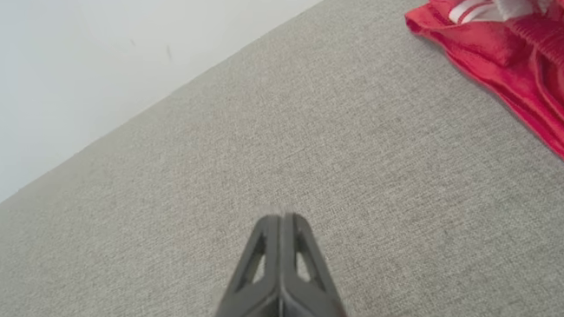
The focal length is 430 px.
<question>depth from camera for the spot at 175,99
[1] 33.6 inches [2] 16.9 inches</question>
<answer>2</answer>
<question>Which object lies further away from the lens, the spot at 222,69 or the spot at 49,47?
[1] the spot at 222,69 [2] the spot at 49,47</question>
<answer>2</answer>
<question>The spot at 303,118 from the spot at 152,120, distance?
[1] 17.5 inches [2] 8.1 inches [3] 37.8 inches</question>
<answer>2</answer>
